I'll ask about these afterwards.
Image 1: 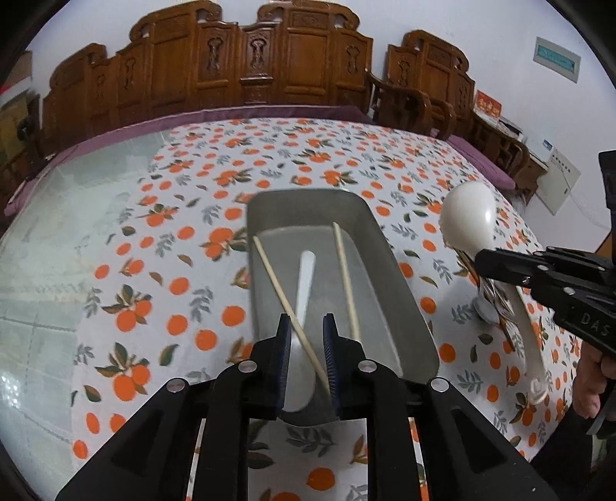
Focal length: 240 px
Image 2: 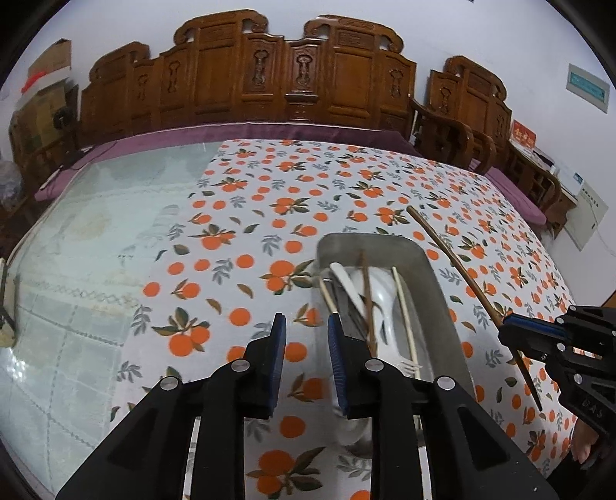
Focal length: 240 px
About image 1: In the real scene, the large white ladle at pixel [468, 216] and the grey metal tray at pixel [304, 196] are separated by 16.3cm, point to point.
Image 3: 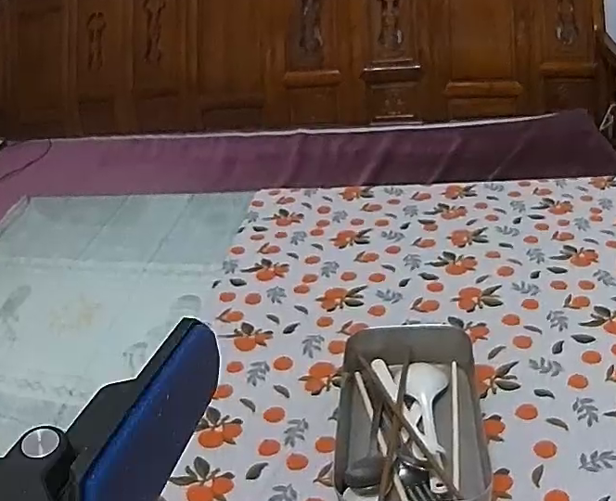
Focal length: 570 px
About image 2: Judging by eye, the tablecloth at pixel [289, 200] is 36.7cm from the camera.
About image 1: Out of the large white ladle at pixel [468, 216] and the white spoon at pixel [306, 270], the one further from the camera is the white spoon.
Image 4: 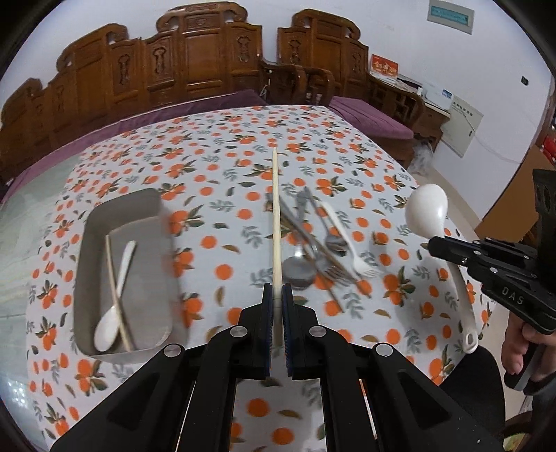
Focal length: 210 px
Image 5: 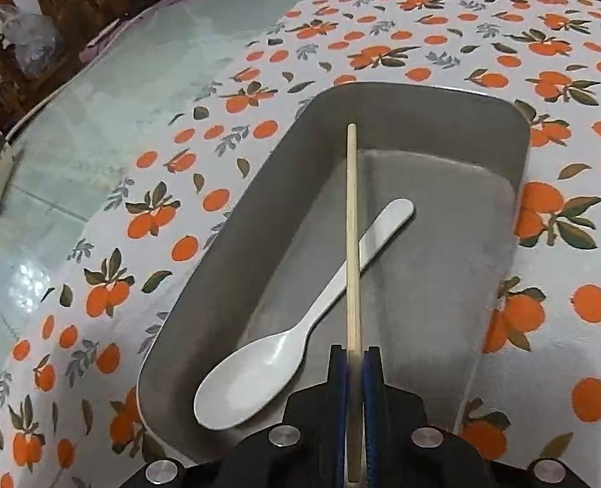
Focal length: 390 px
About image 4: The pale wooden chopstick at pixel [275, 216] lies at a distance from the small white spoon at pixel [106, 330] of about 22.1cm.
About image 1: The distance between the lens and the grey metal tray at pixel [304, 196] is 24.4cm.
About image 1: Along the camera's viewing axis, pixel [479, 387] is 16.9cm out.
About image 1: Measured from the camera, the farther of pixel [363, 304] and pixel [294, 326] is pixel [363, 304].
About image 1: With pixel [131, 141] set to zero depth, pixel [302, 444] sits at -29.1cm.
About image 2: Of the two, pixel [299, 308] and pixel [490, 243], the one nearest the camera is pixel [299, 308].
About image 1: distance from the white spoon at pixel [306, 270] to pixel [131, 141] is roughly 59.3cm
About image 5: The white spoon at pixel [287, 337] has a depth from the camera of 18.7cm.
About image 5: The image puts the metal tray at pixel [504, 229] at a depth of 18.7cm.
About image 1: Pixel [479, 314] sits 21.4cm from the camera.
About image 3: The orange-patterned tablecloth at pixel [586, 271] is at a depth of 66.4cm.
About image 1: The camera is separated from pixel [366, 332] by 20.2cm.
